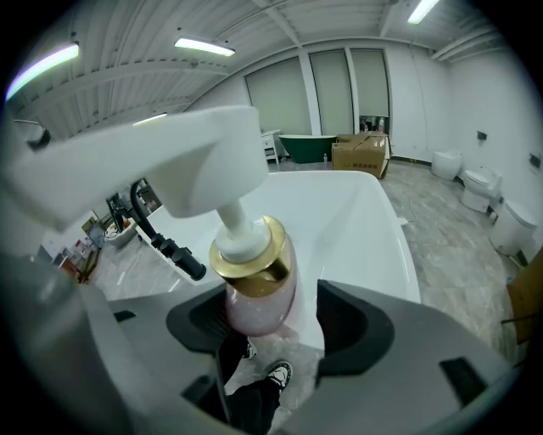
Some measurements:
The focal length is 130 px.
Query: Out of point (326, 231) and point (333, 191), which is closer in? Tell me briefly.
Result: For point (326, 231) versus point (333, 191), closer to the camera is point (333, 191).
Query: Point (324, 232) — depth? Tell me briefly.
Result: The distance between the lens and point (324, 232) is 80.2 cm.
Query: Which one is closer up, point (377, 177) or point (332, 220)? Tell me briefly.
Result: Out of point (377, 177) and point (332, 220), closest to the camera is point (332, 220).
